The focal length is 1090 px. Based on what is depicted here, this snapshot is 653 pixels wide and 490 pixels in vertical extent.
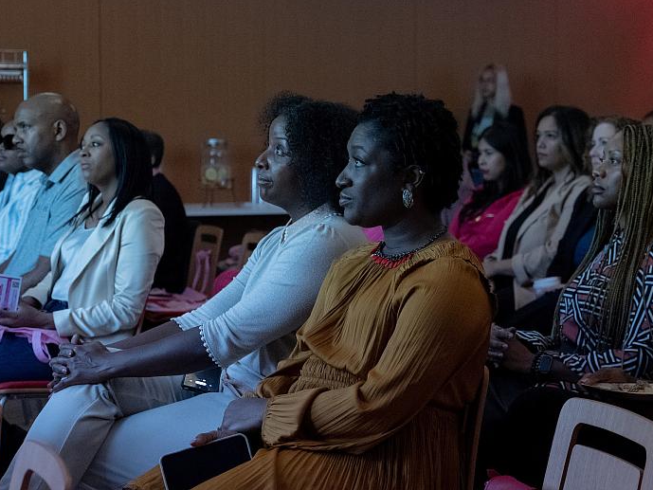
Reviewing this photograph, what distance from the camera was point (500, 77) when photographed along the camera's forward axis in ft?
25.8

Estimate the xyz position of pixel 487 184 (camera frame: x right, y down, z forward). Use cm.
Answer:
(85, -32, 570)

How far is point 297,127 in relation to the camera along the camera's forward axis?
110 inches

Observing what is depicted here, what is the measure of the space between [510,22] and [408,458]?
6.83 meters

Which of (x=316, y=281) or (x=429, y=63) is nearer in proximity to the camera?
(x=316, y=281)

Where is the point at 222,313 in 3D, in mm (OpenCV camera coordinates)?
(-271, 178, 2839)

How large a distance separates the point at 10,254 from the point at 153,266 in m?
1.30

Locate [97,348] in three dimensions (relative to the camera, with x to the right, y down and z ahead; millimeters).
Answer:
(-569, 256, 2716)

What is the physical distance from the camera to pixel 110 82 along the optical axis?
24.6 feet

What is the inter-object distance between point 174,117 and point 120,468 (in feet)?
17.3

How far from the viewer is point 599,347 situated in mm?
2989

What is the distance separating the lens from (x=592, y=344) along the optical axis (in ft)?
9.88

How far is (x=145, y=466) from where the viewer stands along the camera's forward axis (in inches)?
102

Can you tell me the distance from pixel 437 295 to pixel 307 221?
31.9 inches

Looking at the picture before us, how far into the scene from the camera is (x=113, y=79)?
7.50 m

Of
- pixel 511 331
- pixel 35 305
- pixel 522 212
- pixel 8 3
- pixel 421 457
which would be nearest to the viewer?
pixel 421 457

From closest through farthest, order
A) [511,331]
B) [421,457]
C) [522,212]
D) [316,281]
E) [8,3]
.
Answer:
[421,457] → [316,281] → [511,331] → [522,212] → [8,3]

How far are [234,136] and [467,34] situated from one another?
1985 mm

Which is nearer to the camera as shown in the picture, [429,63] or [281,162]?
[281,162]

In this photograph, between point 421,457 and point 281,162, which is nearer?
point 421,457

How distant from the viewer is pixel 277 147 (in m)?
2.81

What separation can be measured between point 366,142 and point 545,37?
6.59m

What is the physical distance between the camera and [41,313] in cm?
354
